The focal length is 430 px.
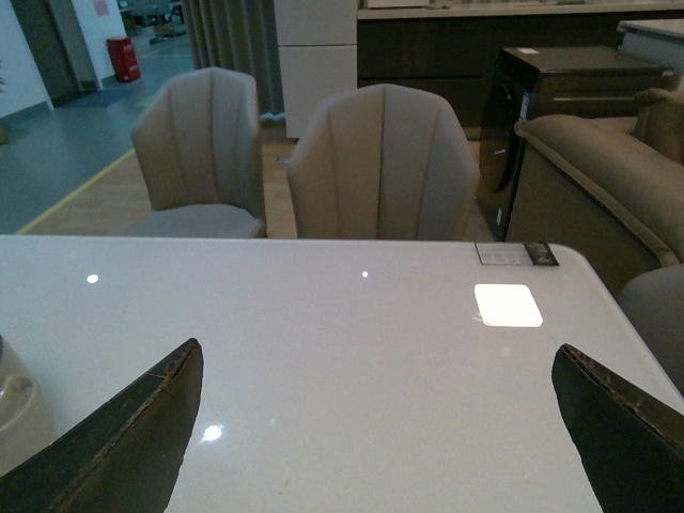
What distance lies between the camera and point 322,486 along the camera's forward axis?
434mm

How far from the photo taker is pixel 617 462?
7.9cm

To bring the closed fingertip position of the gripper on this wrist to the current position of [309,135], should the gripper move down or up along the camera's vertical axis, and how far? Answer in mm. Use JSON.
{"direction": "up", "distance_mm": 317}

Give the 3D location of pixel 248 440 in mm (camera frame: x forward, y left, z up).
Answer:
(477, 106, -202)

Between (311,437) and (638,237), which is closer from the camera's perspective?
(311,437)

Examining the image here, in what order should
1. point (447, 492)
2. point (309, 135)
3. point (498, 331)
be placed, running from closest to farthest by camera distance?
point (447, 492) → point (498, 331) → point (309, 135)

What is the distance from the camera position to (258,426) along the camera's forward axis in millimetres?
493

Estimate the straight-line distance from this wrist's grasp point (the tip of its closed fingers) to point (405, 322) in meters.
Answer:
0.556

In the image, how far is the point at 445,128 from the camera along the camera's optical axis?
3.254 feet

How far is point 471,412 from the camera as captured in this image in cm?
50.9

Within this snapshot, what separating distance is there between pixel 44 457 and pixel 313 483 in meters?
0.422

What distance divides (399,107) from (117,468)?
104.3 cm

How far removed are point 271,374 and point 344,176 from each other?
1.999 feet

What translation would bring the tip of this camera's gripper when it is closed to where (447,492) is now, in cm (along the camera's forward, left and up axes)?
(32.9, -9.9, -21.2)

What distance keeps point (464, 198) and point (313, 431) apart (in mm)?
672

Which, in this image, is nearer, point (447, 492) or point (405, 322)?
point (447, 492)

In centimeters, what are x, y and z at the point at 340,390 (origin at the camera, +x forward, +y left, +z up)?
(53.8, 0.3, -16.3)

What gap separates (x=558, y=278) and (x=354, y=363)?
16.06 inches

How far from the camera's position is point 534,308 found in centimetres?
66.8

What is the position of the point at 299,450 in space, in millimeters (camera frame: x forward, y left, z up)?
(468, 47, -209)

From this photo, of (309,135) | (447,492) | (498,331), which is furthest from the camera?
(309,135)

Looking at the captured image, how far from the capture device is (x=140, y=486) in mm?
75

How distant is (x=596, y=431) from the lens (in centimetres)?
8.4

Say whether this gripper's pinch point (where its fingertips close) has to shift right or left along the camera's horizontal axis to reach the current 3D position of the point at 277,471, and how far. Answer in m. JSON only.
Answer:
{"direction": "left", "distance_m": 0.076}

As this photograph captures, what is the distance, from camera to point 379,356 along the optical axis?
58.8cm

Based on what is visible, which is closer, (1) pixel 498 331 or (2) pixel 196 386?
(2) pixel 196 386

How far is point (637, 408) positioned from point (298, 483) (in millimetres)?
425
